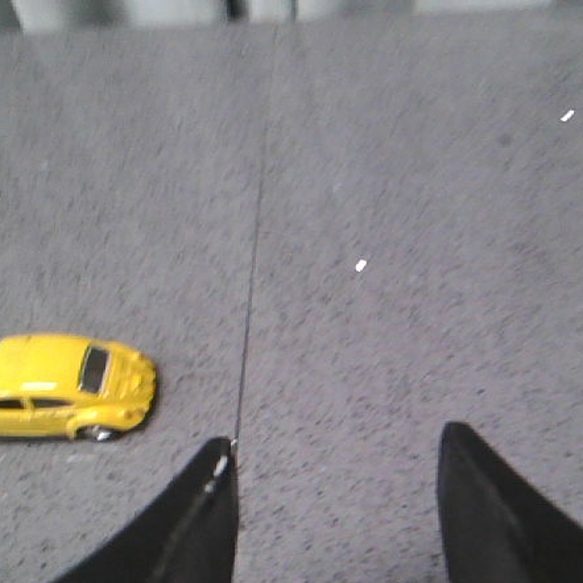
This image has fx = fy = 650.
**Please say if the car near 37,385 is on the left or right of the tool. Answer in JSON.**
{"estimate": "left"}

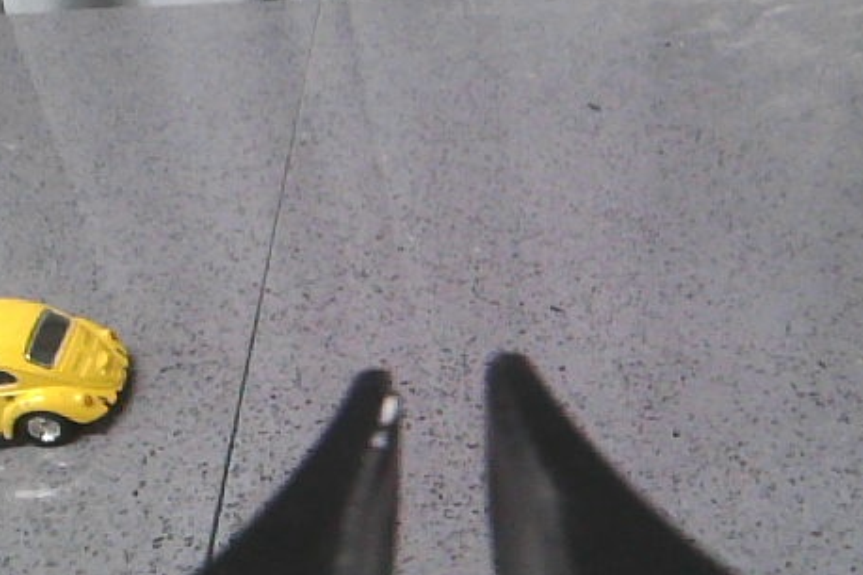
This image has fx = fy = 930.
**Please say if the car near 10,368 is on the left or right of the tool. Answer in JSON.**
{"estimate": "left"}

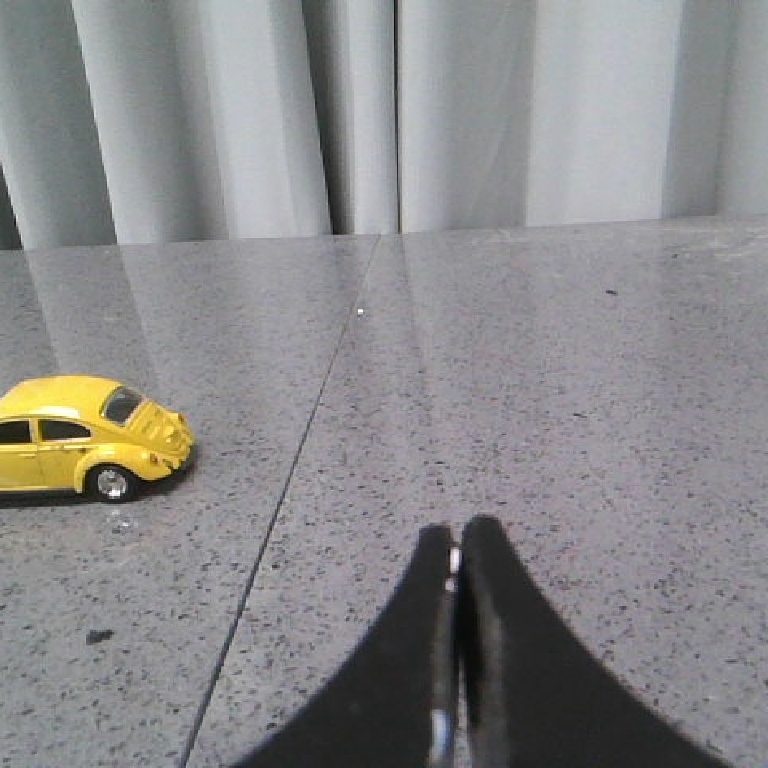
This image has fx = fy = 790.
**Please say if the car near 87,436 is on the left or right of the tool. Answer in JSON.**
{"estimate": "left"}

